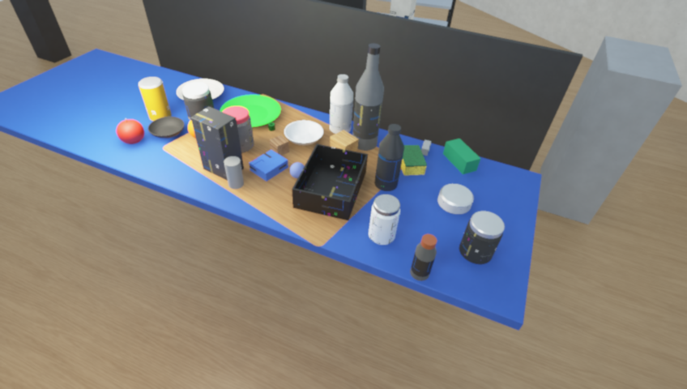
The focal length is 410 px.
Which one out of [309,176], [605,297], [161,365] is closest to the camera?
[309,176]

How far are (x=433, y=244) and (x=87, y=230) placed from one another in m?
1.915

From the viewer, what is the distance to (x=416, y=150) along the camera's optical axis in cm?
115.8

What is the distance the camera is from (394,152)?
99.5cm

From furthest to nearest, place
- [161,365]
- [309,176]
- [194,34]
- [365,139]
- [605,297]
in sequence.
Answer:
[605,297], [194,34], [161,365], [365,139], [309,176]

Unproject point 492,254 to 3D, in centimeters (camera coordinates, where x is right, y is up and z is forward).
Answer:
(32.8, -13.3, 90.0)

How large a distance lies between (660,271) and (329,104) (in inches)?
72.06

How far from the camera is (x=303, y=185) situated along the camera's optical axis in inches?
41.64

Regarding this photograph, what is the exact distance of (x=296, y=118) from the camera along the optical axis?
1314 millimetres

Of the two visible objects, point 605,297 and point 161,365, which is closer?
point 161,365

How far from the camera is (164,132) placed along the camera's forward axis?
1219mm

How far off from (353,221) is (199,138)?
1.450 feet

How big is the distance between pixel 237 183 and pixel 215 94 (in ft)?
1.591

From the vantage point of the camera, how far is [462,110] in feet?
4.808

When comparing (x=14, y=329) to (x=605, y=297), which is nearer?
(x=14, y=329)

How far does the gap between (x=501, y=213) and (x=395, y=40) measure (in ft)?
2.356

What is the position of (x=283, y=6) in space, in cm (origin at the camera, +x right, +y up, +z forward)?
(-21.8, 68.8, 149.7)

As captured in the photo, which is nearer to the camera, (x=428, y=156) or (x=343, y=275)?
(x=428, y=156)

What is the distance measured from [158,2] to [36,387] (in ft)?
5.156

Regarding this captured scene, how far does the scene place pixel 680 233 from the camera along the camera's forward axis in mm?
2219

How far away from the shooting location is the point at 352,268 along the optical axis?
1.950 metres

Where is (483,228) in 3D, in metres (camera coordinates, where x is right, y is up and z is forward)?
(0.294, -0.071, 0.859)

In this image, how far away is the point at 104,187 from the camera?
7.456 ft
